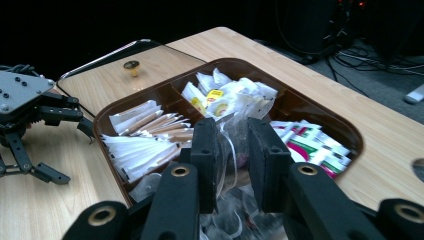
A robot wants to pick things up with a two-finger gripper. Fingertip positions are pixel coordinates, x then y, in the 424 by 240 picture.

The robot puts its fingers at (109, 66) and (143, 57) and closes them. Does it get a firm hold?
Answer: No

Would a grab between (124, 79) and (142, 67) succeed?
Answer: Yes

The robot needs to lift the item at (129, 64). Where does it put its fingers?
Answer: [[121, 76], [146, 70]]

